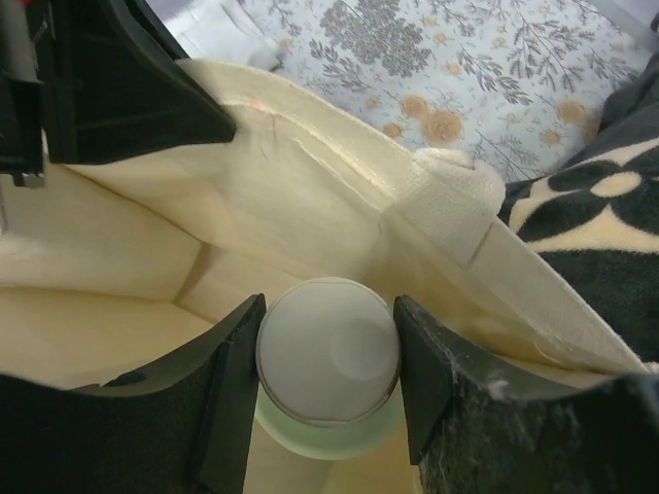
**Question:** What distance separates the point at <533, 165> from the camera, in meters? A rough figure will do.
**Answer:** roughly 0.44 m

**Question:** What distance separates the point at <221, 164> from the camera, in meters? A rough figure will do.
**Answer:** roughly 0.26 m

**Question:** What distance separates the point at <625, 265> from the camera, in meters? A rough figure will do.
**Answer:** roughly 0.22 m

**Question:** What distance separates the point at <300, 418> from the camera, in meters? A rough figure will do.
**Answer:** roughly 0.11 m

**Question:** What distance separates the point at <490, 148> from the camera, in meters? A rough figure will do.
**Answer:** roughly 0.45 m

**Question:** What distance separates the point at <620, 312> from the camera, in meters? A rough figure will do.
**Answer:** roughly 0.23 m

